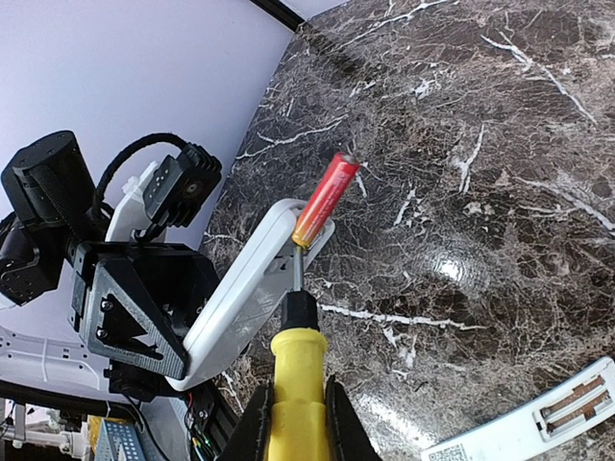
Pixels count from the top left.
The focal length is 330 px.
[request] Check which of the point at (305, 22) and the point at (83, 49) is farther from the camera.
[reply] the point at (305, 22)
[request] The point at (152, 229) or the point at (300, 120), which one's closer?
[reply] the point at (152, 229)
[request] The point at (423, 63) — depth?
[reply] 33.6 centimetres
